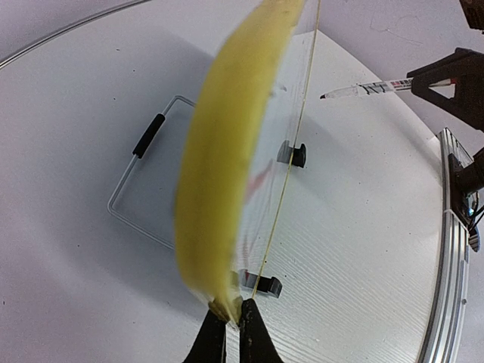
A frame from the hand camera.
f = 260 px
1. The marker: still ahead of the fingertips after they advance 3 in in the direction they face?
Yes
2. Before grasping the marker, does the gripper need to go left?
No
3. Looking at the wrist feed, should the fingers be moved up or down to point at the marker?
Up
